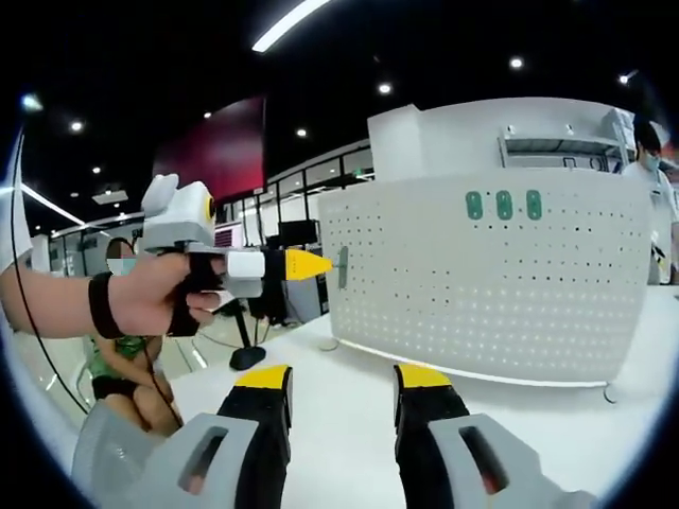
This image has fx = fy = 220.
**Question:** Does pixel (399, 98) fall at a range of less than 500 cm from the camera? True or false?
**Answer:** True.

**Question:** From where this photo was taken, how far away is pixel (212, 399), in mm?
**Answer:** 327

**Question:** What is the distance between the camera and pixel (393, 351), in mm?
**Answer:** 456

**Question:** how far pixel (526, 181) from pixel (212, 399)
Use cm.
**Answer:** 66.5

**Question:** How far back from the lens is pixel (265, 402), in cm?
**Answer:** 6.5

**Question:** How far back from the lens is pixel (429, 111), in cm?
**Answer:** 231.6

